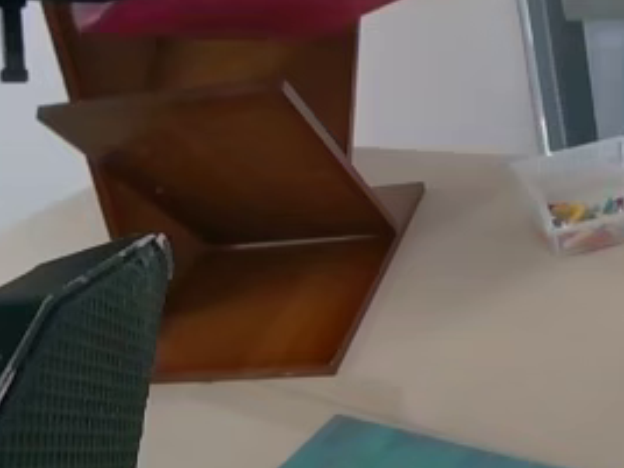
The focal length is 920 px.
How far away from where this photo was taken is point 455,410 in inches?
18.95

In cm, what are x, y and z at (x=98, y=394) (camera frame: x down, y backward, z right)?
(1.4, -8.5, -1.9)

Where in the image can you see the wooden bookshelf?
(231, 187)

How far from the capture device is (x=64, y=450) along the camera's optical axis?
7.8 centimetres

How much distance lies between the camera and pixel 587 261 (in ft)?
1.89

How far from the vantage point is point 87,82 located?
0.62 m

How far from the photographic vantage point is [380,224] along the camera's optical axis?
68.7cm

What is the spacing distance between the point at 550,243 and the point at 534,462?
0.24 m

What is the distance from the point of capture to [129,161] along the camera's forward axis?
62.5cm

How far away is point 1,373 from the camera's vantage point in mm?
72

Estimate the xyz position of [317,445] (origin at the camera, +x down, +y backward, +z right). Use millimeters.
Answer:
(100, -445, 3)

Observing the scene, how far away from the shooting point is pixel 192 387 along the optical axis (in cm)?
57.6

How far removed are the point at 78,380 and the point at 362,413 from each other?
433 millimetres
